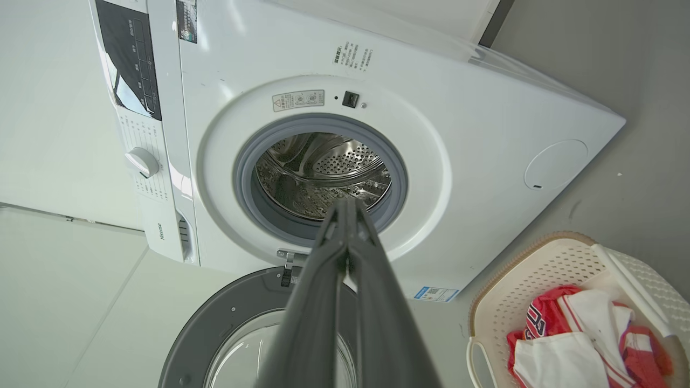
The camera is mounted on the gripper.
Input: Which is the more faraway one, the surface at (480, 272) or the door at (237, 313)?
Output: Seen from the camera, of the surface at (480, 272) and the door at (237, 313) the further one is the surface at (480, 272).
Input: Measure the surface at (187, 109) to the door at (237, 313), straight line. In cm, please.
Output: The distance of the surface at (187, 109) from the door at (237, 313) is about 41.8 cm.
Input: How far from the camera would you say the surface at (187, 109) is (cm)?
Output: Measured from the camera, the surface at (187, 109) is 40.5 cm away.
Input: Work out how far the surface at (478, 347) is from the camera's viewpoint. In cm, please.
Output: The distance between the lens and the surface at (478, 347) is 49.7 cm.
